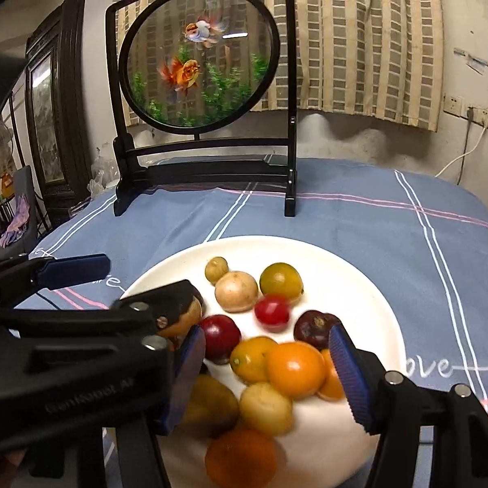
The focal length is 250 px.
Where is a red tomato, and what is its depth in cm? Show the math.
Position in the image: (272, 307)
Endpoints: (271, 294), (271, 331)
Apparent size = 331 - 294 = 37 px
True size ≈ 3.2 cm
Depth = focal length · true size / apparent size = 250 · 3.2 / 37 = 21.6 cm
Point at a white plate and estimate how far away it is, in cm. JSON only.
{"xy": [327, 447], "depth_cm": 13.4}
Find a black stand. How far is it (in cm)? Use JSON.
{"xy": [137, 179], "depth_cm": 45.6}
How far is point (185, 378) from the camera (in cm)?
8.4
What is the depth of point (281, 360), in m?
0.140
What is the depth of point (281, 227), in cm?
36.3
